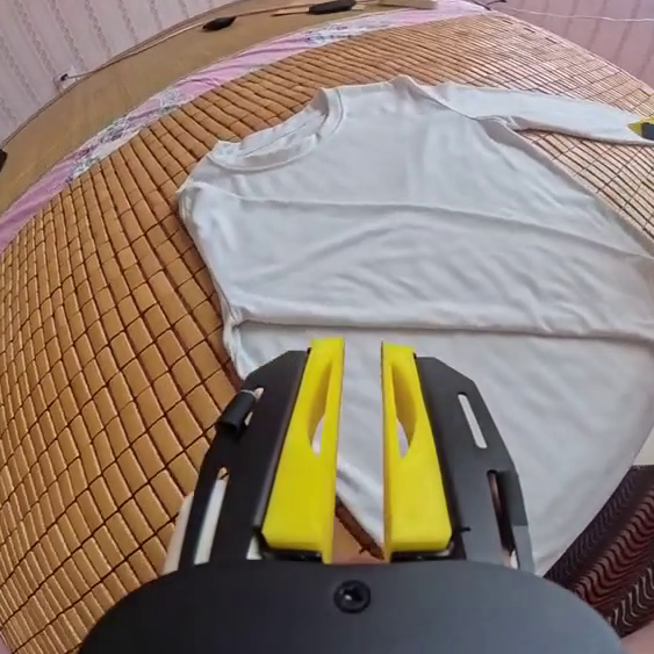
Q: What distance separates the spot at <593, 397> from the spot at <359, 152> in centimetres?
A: Roughly 39.5 cm in a straight line.
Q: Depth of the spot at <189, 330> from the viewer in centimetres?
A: Roughly 32.2 cm.
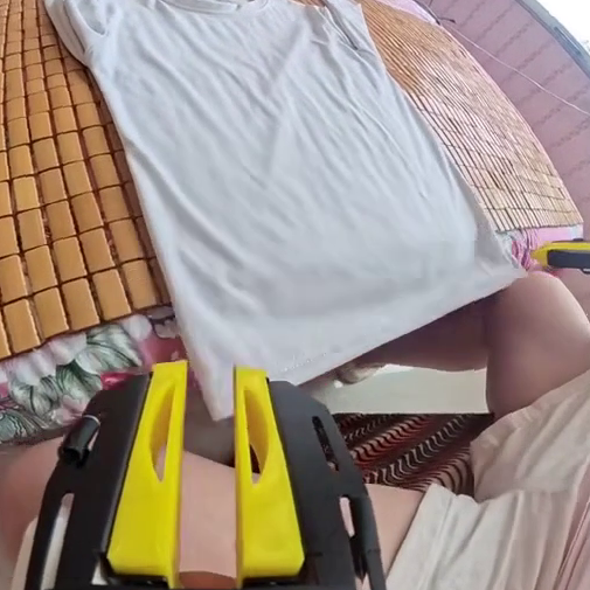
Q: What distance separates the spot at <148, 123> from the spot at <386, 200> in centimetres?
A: Roughly 27.1 cm in a straight line.
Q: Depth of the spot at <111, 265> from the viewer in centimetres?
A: Roughly 22.9 cm.
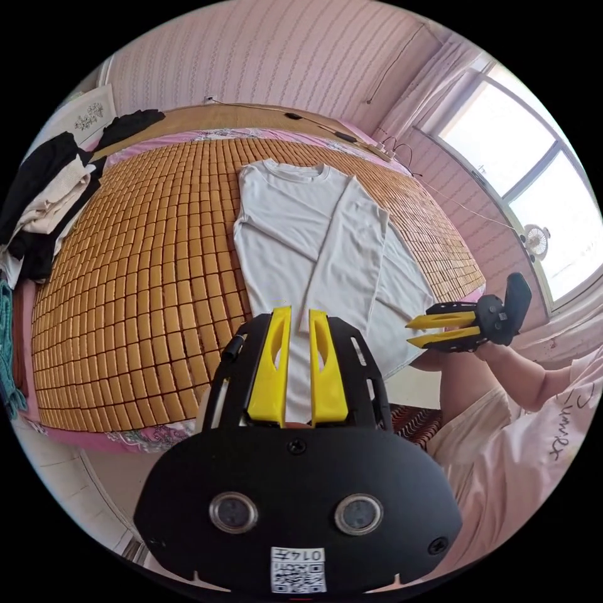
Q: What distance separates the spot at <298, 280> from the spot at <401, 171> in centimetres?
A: Roughly 122.8 cm in a straight line.
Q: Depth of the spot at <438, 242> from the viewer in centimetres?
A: Roughly 59.6 cm.
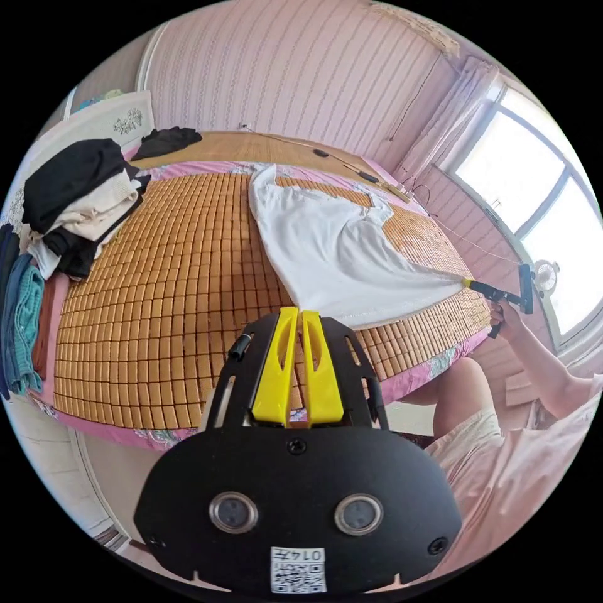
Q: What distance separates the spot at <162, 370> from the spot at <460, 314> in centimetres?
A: Roughly 96.9 cm in a straight line.
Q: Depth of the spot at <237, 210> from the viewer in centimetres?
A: Roughly 46.9 cm.
